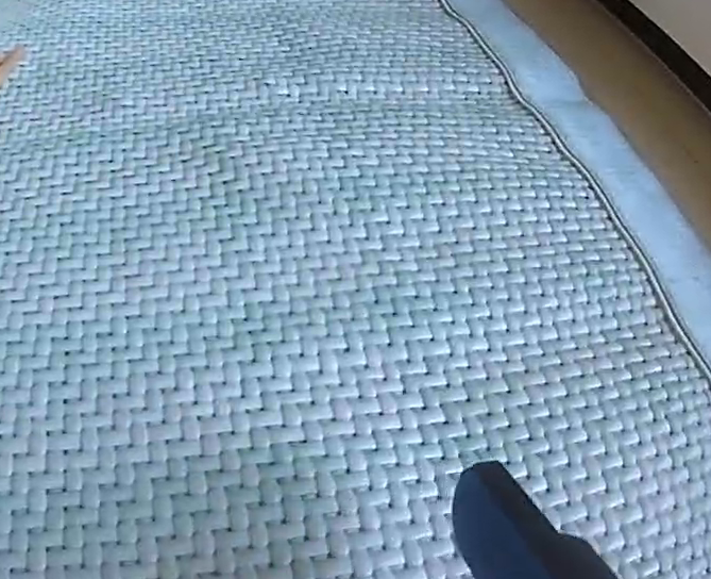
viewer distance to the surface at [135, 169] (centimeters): 20.2
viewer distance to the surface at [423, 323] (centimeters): 17.9
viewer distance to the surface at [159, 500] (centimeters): 13.3
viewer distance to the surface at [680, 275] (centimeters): 21.1
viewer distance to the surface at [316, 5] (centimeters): 30.4
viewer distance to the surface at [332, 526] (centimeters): 13.7
